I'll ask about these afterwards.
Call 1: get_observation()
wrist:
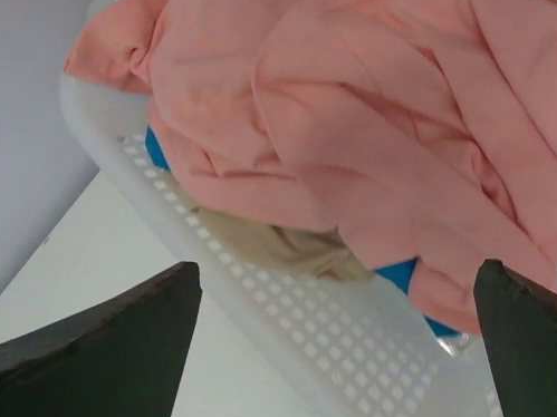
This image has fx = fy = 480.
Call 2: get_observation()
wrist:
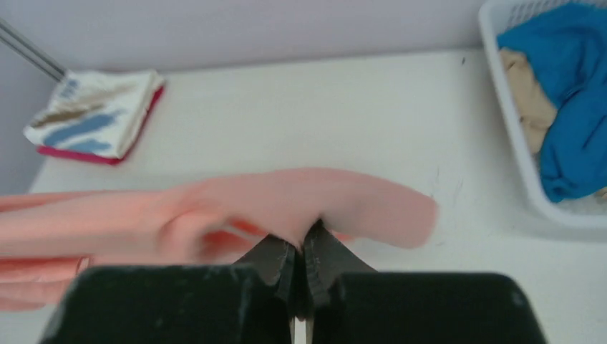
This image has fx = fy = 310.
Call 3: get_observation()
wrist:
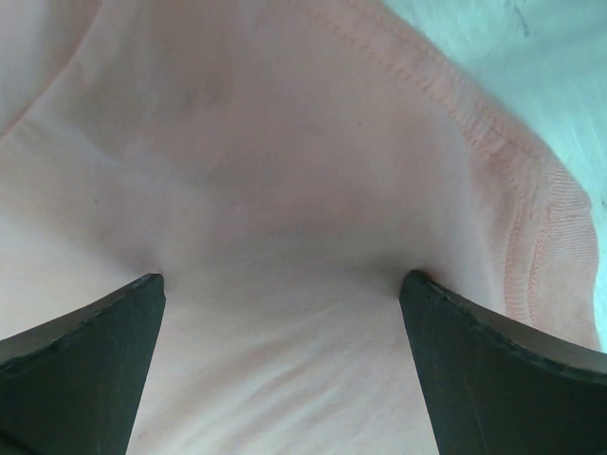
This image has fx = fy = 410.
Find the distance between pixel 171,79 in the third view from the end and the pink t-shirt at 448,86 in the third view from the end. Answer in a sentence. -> A straight line from pixel 171,79 in the third view from the end to the pink t-shirt at 448,86 in the third view from the end would be 14.7 centimeters long.
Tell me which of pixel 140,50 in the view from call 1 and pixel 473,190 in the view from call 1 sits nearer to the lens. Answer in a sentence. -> Between pixel 140,50 in the view from call 1 and pixel 473,190 in the view from call 1, the one more in the foreground is pixel 473,190 in the view from call 1.
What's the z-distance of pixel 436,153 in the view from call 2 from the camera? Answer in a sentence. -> The range from the camera to pixel 436,153 in the view from call 2 is 47.6 centimeters.
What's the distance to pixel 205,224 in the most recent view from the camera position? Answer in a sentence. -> From the lens, pixel 205,224 in the most recent view is about 14.2 centimeters away.
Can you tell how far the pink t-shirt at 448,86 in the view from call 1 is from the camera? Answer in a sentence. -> From the lens, the pink t-shirt at 448,86 in the view from call 1 is about 22.7 centimeters away.
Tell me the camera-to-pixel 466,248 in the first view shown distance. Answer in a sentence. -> The estimated depth of pixel 466,248 in the first view shown from the camera is 24.3 centimeters.
